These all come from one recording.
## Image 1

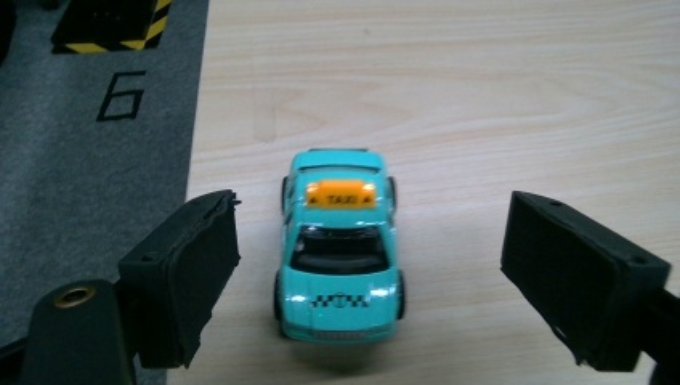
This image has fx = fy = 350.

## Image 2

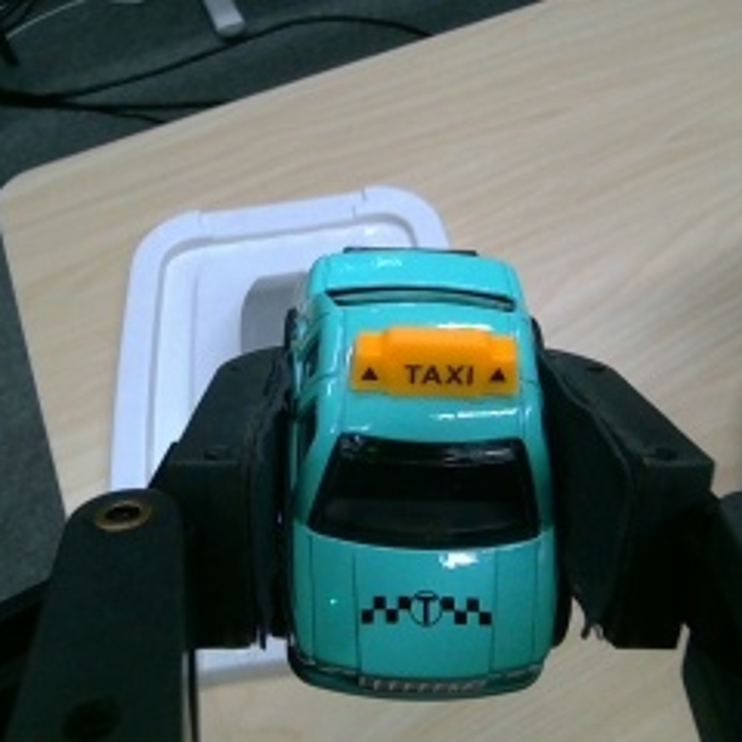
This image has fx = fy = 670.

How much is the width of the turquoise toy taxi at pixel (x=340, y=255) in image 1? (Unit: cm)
3.3cm, roughly.
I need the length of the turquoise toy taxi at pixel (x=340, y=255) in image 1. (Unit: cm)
It's about 6.0cm long.
